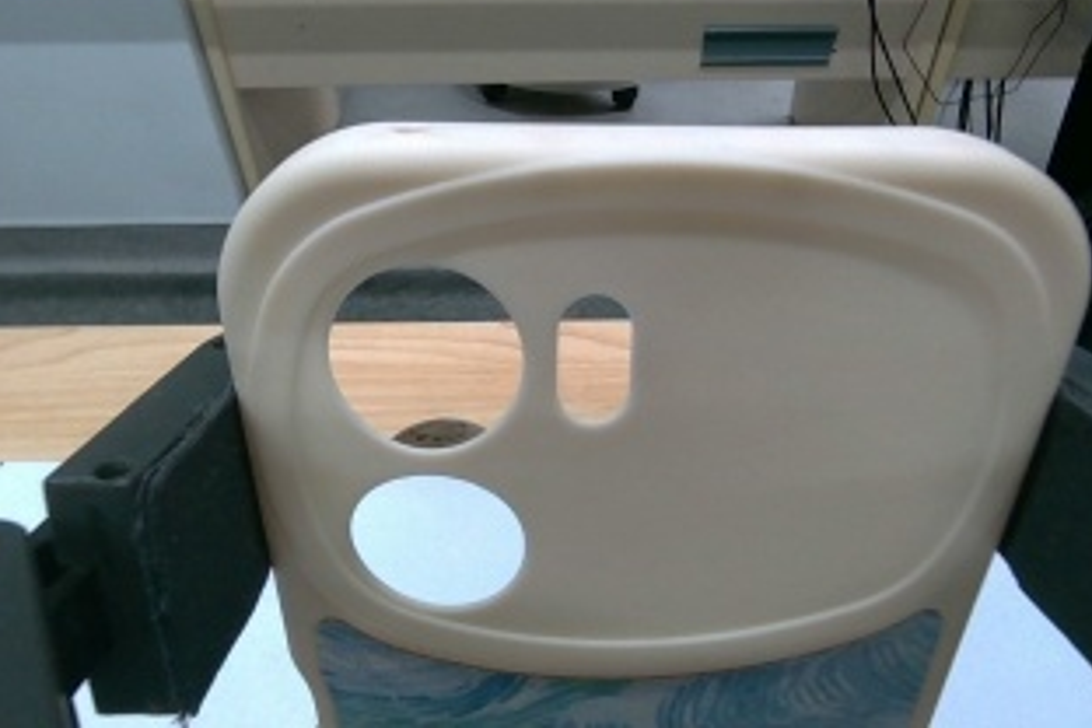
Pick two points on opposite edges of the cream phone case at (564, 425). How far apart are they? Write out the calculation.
Real size ≈ 8.1 cm
Edge pixels: (246, 425), (1041, 425)
Size in pixels = 1041 - 246 = 795 px
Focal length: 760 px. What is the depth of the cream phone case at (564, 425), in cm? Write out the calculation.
Depth = focal length · real size / size in pixels = 760 · 8.1 / 795 = 7.7 cm
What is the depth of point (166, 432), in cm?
7.0
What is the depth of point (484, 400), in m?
0.299
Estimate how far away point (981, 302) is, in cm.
7.1
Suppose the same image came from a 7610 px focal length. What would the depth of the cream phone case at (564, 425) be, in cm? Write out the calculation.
Depth = focal length · real size / size in pixels = 7610 · 8.1 / 795 = 77.5 cm
